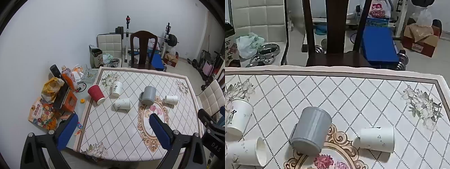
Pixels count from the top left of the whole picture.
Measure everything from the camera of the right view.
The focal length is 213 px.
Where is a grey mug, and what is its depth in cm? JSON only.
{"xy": [311, 130], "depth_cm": 49.3}
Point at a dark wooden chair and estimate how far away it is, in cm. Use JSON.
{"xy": [337, 14], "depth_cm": 118.4}
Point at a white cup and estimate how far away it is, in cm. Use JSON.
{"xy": [247, 152], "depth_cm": 45.6}
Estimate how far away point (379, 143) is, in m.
0.52
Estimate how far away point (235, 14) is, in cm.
122.1
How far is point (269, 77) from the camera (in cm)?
70.5
